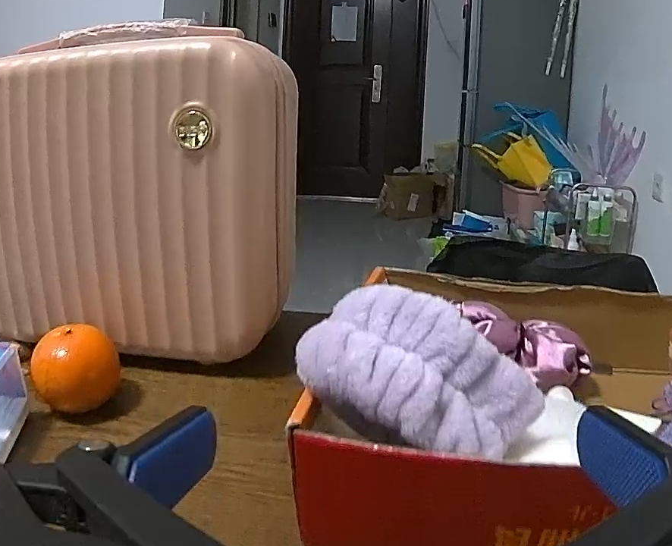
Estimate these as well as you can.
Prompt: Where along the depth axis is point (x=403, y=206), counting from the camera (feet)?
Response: 13.8

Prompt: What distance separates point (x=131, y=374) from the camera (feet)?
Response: 1.3

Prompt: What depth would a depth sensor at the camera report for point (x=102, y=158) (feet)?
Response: 1.2

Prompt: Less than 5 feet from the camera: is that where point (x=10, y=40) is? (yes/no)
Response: No

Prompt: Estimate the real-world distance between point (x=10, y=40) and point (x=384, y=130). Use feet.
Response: 10.0

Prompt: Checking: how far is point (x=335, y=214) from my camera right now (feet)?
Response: 14.0

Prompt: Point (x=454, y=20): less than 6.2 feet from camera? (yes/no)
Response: No

